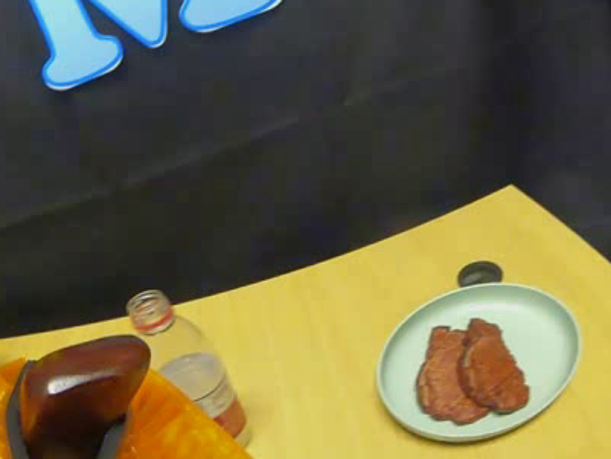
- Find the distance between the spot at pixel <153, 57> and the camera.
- approximately 56.3 cm
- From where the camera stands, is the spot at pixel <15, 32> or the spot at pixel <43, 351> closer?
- the spot at pixel <15, 32>
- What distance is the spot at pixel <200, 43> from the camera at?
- approximately 57.2 cm
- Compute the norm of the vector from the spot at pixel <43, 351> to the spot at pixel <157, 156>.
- approximately 34.6 cm
